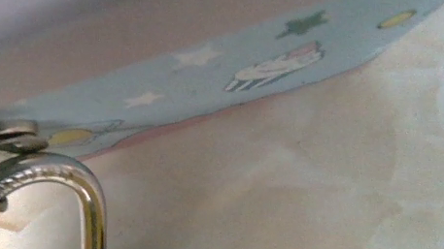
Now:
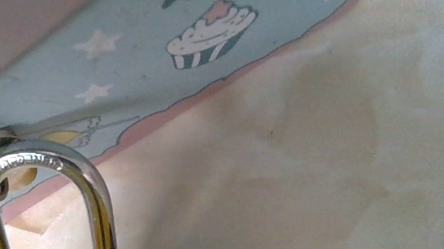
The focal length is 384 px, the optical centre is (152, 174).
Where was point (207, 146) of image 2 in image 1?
[229, 150]
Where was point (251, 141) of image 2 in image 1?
[275, 149]
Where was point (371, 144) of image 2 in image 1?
[390, 163]
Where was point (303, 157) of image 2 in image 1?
[326, 169]
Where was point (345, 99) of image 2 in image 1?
[369, 118]
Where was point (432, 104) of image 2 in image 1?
out of view
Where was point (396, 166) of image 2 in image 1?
[410, 185]
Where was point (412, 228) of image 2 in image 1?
[419, 243]
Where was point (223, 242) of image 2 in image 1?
out of view
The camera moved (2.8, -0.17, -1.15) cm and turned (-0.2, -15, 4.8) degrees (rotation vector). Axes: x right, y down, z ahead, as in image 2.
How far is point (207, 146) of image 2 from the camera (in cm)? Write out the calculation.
Same point in image 1: (229, 150)
Lens distortion: small
With the camera's turn undone = (229, 150) rotated by (0.2, 15, -4.8) degrees = (339, 135)
Shift in x = 339 - 207 = 132 px
Pixels from centre = 339 - 152 = 187 px
Depth = (focal length * move right - pixels from centre * move ahead) / shift = (384 * 2.8 - 187 * (-1.15)) / 132 = (1075.2 - (-215.05)) / 132 = 1290.25 / 132 = 9.8 cm
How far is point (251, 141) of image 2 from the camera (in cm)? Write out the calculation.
Same point in image 1: (275, 149)
Lens distortion: small
With the camera's turn undone = (275, 149) rotated by (0.2, 15, -4.8) degrees = (396, 128)
Shift in x = 396 - 251 = 145 px
Pixels from centre = 396 - 152 = 244 px
Depth = (focal length * move right - pixels from centre * move ahead) / shift = (384 * 2.8 - 244 * (-1.15)) / 145 = (1075.2 - (-280.6)) / 145 = 1355.8 / 145 = 9.4 cm
